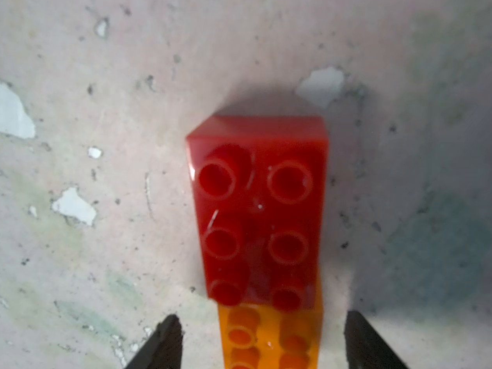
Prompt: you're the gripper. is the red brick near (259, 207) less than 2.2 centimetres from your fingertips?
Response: No.

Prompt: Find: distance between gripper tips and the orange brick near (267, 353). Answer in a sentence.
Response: The gap from the gripper tips to the orange brick near (267, 353) is around 1.1 centimetres.

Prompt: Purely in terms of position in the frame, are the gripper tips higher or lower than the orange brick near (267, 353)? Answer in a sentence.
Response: In the frame, the gripper tips appear higher than the orange brick near (267, 353).

